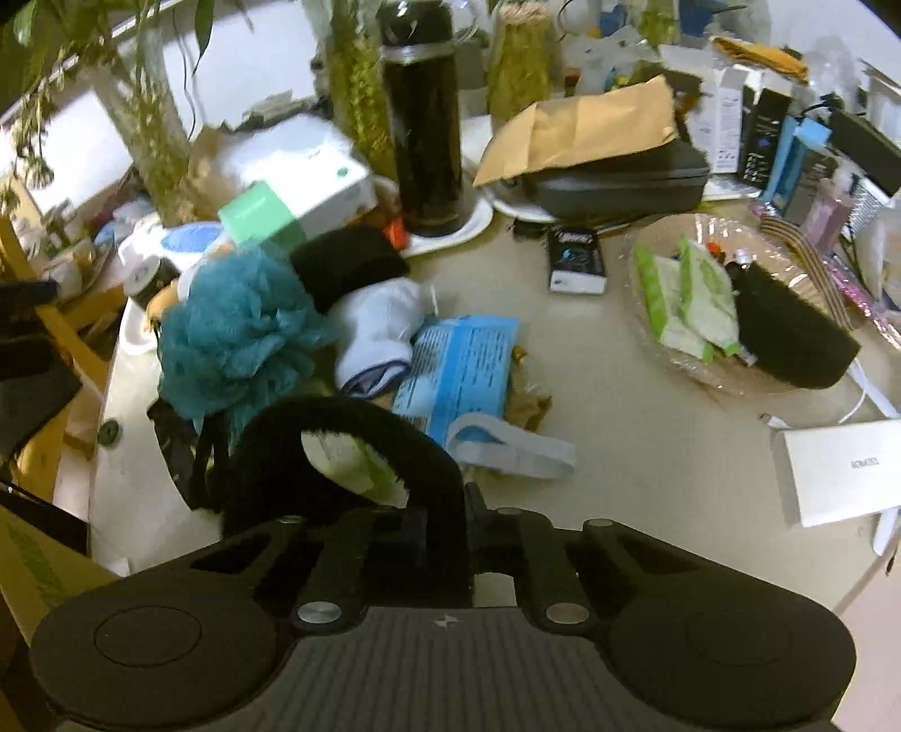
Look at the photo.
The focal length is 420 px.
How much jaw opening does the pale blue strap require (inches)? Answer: Around 1.1 inches, I'd say.
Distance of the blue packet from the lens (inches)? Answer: Maybe 11.0 inches.
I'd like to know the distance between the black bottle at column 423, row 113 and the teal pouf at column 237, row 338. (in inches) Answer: roughly 9.1 inches
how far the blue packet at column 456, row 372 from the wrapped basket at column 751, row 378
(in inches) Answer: Around 9.1 inches.
